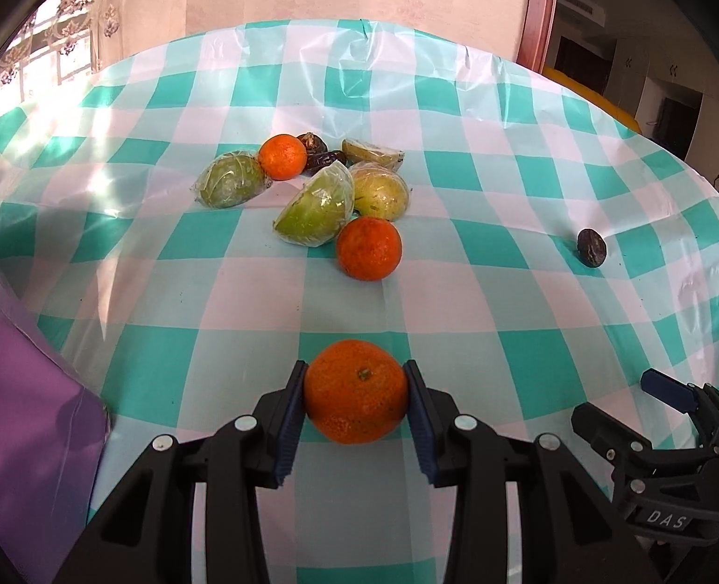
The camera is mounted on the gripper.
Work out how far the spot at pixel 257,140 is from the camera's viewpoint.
around 26.7 cm
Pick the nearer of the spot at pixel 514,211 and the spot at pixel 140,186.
the spot at pixel 140,186
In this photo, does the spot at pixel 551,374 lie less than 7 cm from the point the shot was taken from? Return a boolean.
false
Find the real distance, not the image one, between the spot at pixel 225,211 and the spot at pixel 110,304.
around 11.8 cm
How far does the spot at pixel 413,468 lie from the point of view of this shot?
around 10.4 cm
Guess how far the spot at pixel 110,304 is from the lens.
around 13.9 cm
